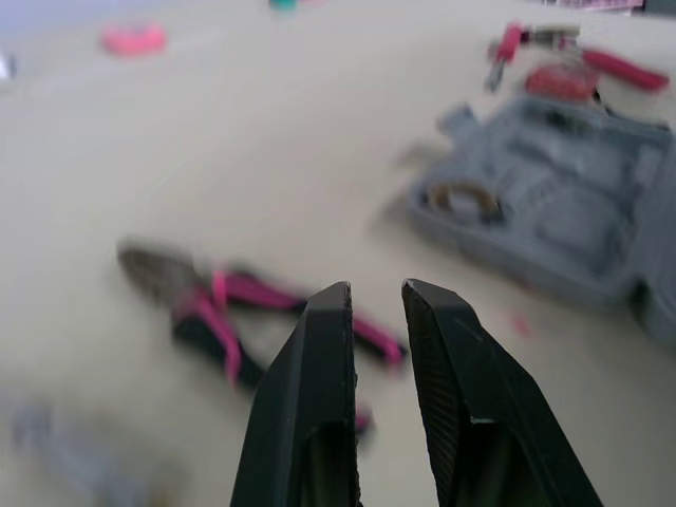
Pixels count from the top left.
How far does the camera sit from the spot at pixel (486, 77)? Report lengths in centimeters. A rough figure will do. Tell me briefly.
40 centimetres.
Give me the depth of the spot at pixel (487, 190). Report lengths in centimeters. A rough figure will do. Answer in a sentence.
That's 24 centimetres.
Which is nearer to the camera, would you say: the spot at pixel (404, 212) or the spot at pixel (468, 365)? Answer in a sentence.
The spot at pixel (468, 365) is closest.
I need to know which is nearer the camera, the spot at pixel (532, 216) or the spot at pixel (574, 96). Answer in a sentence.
The spot at pixel (532, 216) is nearer the lens.
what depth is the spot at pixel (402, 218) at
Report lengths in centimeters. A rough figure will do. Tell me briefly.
Around 23 centimetres.
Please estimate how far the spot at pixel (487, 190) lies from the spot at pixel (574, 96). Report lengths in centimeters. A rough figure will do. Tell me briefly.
Straight line: 21 centimetres.
